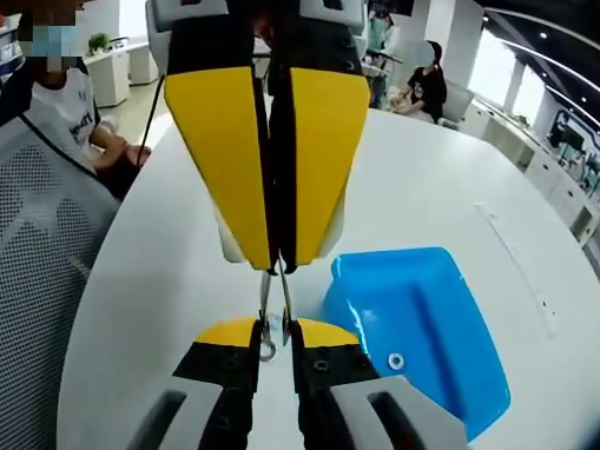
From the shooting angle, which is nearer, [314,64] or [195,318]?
[314,64]

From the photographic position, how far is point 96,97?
6.641 ft

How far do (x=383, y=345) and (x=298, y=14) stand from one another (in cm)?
22.0

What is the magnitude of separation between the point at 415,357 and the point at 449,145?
2.127 ft

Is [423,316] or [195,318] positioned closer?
[195,318]

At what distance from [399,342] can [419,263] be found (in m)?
0.07

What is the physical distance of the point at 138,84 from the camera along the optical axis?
2.87 meters

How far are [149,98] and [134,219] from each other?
3.25 metres

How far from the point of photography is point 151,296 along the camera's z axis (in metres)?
0.18

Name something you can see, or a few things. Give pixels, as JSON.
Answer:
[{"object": "tweezers", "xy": [265, 289]}]

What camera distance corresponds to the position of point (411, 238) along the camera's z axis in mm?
291

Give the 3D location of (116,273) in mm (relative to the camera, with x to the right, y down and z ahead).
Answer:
(-166, 49, 180)

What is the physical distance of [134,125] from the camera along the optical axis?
6.188 feet

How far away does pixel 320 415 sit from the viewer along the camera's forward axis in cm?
5.3

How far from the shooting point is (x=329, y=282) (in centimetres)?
22.7

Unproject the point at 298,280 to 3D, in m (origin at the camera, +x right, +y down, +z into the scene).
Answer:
(-0.001, 0.051, 0.222)

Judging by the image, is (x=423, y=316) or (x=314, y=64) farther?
(x=423, y=316)

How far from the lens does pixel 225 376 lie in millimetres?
67
